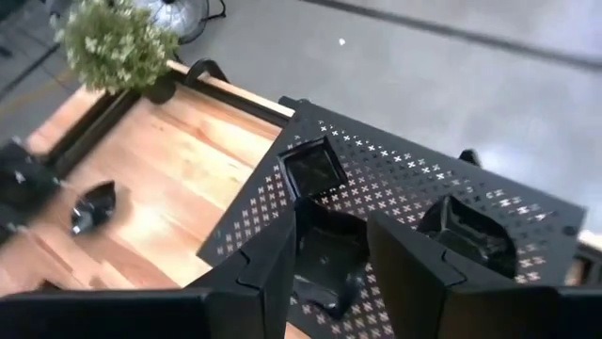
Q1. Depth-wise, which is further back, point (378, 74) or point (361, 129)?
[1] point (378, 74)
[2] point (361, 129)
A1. 1

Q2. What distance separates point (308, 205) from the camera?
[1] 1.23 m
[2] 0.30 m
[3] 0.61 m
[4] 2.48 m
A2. 2

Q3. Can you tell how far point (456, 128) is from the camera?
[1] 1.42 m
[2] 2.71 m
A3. 1

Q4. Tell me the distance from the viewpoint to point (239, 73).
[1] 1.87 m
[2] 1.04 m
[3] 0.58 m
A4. 1

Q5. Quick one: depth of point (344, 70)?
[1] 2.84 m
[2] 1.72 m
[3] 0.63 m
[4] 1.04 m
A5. 2

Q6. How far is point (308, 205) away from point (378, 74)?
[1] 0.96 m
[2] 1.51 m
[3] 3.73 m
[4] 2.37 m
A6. 2

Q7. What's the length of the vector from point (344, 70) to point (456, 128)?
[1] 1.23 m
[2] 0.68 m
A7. 2

